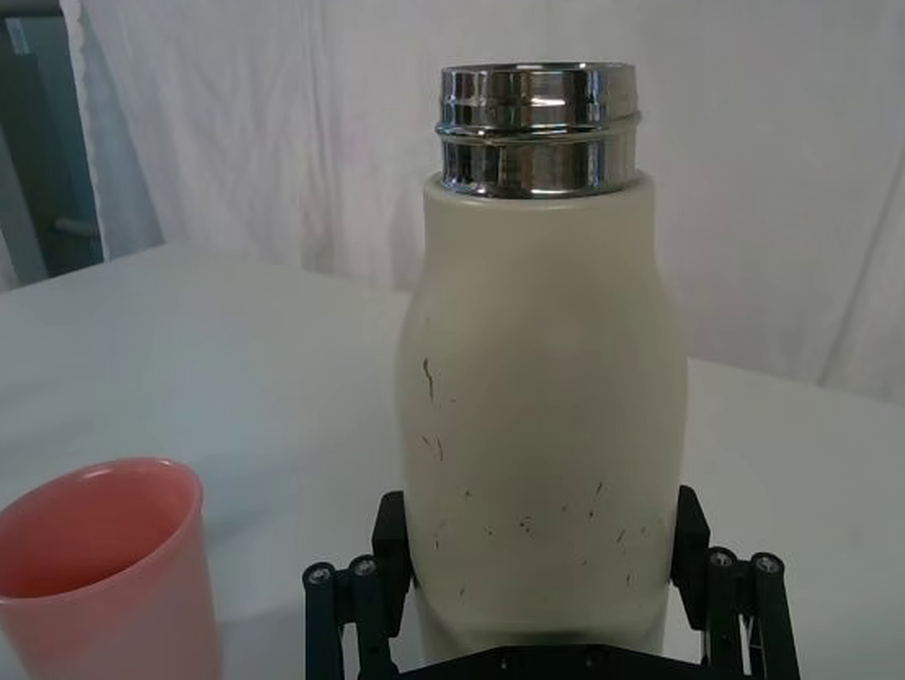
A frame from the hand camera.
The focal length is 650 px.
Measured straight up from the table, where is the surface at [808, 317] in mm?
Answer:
30mm
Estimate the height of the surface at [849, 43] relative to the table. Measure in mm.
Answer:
222mm
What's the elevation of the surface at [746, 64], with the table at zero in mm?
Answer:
209mm
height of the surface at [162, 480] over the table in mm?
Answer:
77mm
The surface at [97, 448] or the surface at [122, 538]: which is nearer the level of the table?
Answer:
the surface at [97, 448]
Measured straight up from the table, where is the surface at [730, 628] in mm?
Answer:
128mm
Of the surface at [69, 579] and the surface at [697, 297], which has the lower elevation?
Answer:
the surface at [697, 297]
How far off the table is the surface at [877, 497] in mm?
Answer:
0mm
